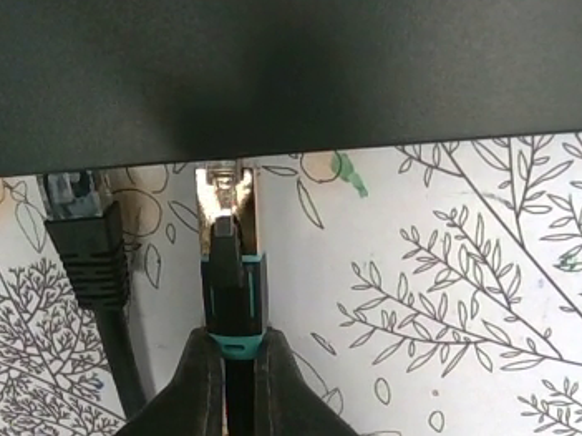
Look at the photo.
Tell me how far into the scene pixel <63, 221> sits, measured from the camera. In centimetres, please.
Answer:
about 13 centimetres
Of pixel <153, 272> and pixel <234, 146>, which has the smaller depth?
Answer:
pixel <234, 146>
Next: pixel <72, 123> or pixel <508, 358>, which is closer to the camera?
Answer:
pixel <72, 123>
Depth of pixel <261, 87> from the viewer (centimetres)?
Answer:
about 10 centimetres
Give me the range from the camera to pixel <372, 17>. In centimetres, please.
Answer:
about 10 centimetres
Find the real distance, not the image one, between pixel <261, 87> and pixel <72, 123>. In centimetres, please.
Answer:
about 3 centimetres
